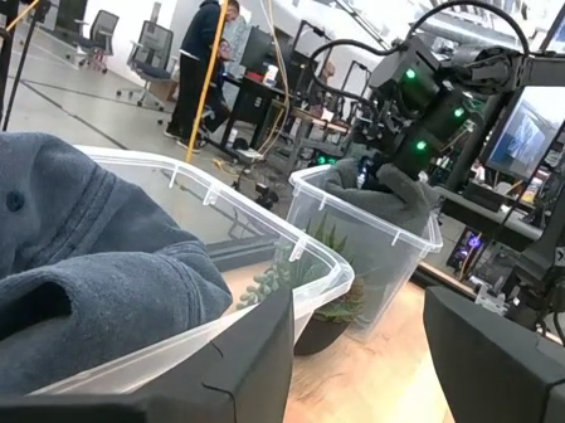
<question>Is the gripper's aim off the denim hat at (x=63, y=276) by no more than 50 mm? True or false?</question>
<answer>false</answer>
